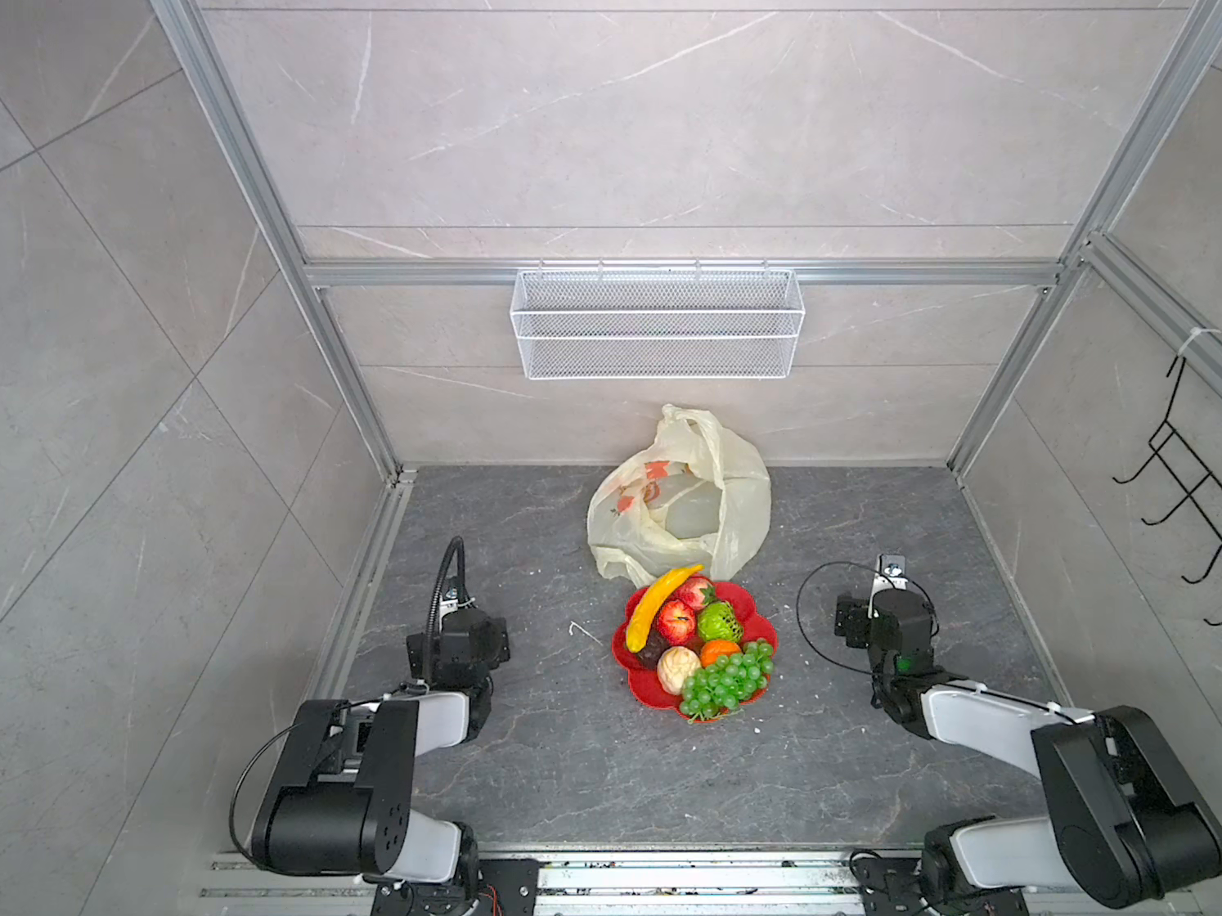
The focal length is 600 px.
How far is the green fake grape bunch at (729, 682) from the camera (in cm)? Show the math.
Edge pixels: (681, 710), (777, 655)
True size ≈ 16.4 cm
Size in pixels = sqrt((777 - 681)^2 + (710 - 655)^2) = 111 px
Depth = focal length * true size / size in pixels = 600 * 16.4 / 111 = 88.6 cm
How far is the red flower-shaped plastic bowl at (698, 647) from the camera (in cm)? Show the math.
Edge pixels: (622, 620), (773, 674)
True size ≈ 23.7 cm
Size in pixels = sqrt((773 - 622)^2 + (674 - 620)^2) = 160 px
Depth = focal length * true size / size in pixels = 600 * 23.7 / 160 = 88.9 cm
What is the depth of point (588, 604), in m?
1.021
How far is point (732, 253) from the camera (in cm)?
92.6
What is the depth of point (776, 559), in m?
1.085
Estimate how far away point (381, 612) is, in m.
1.017
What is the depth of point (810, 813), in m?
0.815
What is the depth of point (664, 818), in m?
0.810
